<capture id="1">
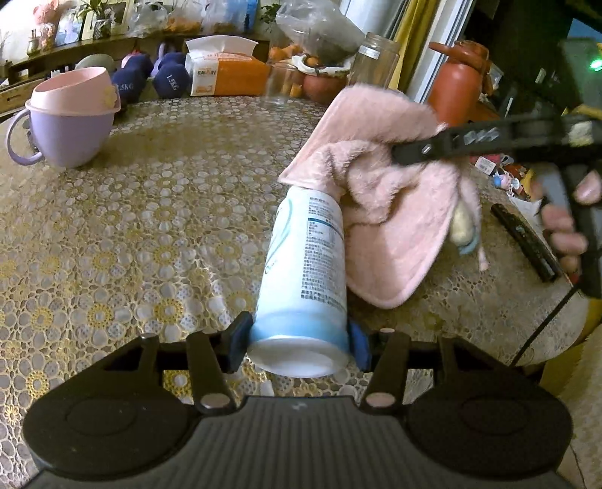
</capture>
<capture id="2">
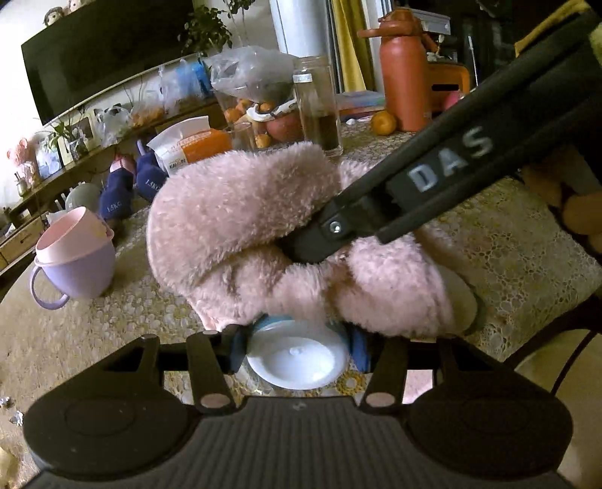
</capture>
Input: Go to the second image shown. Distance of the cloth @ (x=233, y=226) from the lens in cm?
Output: 10.0 cm
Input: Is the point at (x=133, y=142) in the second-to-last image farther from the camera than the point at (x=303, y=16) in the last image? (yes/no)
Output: No
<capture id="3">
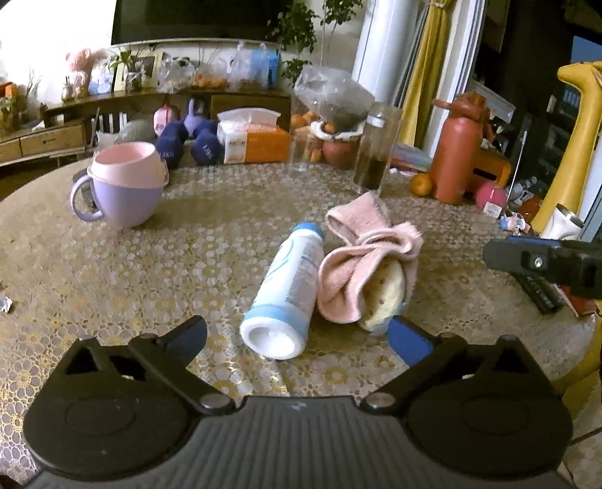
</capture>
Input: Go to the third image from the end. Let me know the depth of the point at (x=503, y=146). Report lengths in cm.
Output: 12.5 cm
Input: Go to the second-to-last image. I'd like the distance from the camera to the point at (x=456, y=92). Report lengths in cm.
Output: 51.6 cm
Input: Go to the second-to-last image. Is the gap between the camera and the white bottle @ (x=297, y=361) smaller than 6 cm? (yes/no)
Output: No
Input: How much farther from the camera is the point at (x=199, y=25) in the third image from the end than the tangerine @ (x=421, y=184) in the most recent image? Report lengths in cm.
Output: 63.4 cm
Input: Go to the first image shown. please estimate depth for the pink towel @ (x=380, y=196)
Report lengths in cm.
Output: 21.6 cm
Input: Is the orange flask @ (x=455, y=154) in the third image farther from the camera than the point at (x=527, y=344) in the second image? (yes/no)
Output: Yes
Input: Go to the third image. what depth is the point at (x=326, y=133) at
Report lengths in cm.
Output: 58.5 cm
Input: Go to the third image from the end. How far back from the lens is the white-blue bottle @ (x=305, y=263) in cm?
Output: 14.0 cm
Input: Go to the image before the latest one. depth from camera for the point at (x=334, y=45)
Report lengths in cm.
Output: 134.8 cm
